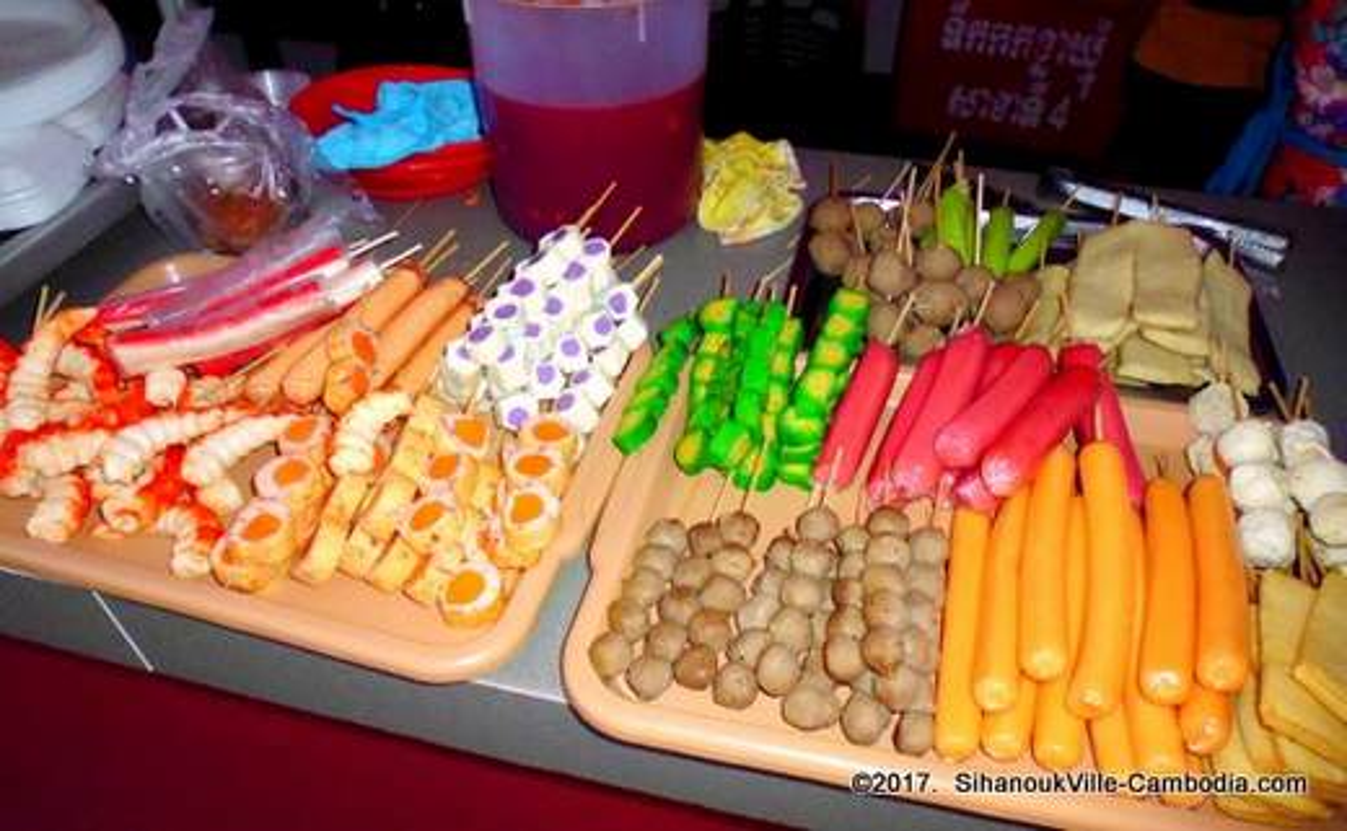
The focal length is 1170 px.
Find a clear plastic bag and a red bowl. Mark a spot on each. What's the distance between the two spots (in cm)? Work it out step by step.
Clear plastic bag: at (208, 146), depth ≈ 86.6 cm
Red bowl: at (410, 169), depth ≈ 93.7 cm
Offset across the image ≈ 13.3 cm
Depth offset = 93.7 − 86.6 = 7.1 cm
Total distance = √(offset across the image² + depth offset²) = √(13.3² + 7.1²) = 15.1 cm
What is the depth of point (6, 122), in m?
0.856
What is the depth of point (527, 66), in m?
0.781
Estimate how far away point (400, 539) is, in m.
0.643
